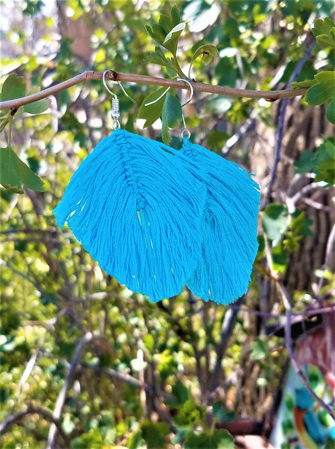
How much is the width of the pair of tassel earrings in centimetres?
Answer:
About 6.6 cm.
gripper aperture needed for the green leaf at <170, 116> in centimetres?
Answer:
Best guess: 0.7 cm.
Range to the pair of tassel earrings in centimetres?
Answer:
That's 19.4 cm.
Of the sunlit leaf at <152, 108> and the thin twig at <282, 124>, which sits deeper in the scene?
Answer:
the thin twig
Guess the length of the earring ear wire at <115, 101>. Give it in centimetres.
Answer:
I'd guess 1.9 cm.
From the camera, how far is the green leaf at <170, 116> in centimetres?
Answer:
21.8 cm, roughly.
